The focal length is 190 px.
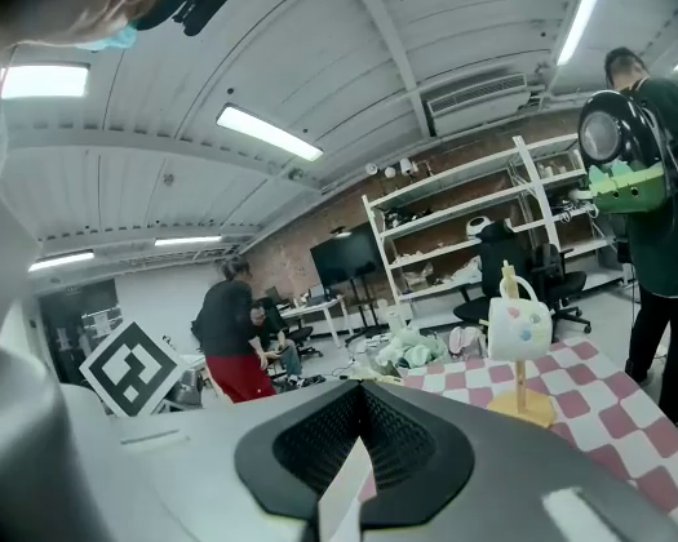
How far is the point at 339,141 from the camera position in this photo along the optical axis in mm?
2463

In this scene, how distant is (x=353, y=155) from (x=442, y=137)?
136.1 cm

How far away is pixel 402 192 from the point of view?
2.19 m

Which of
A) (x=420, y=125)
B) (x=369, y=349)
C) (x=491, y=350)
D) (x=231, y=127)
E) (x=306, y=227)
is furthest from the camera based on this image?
(x=306, y=227)

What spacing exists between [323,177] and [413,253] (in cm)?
207.3

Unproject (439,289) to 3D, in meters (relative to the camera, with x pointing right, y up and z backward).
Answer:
(1.182, -0.210, -2.098)

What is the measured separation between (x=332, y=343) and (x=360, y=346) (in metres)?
0.84

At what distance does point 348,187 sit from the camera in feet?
10.73

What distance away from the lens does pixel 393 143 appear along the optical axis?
271.1 centimetres

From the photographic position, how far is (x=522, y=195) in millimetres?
1859

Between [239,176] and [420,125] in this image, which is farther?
[239,176]

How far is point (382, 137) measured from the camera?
100.60 inches

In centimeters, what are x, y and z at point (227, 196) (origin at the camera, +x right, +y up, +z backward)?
(-181.1, 121.2, -293.7)

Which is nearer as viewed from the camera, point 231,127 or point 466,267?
point 231,127

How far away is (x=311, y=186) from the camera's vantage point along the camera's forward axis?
3.23 m

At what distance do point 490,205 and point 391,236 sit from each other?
1423mm

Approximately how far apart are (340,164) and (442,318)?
2.84 m

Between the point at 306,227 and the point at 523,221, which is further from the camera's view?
the point at 306,227

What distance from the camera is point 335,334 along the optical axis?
293.4 cm

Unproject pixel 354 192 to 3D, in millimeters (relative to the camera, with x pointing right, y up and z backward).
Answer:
(245, 1334, -3224)

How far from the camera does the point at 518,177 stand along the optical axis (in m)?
1.81

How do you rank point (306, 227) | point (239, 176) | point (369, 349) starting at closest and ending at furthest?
point (369, 349) < point (239, 176) < point (306, 227)

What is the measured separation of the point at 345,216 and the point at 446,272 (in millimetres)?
1906
